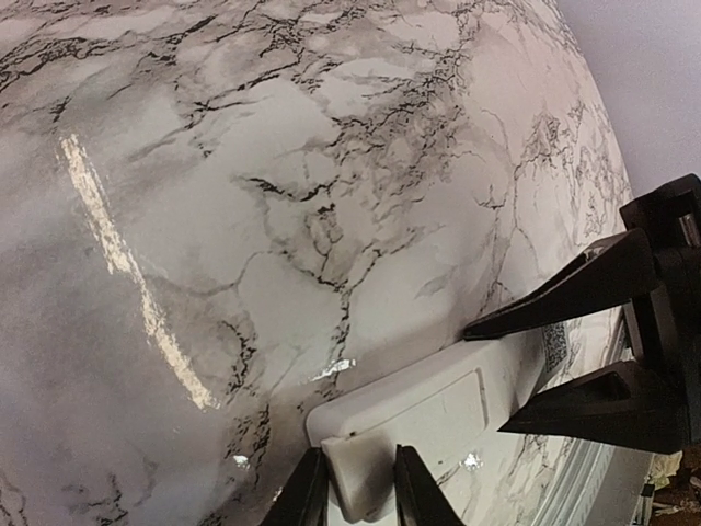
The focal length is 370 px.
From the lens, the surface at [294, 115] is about eleven centimetres away.
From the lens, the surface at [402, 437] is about ten centimetres away.
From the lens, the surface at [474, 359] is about twelve centimetres away.
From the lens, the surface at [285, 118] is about eleven centimetres away.
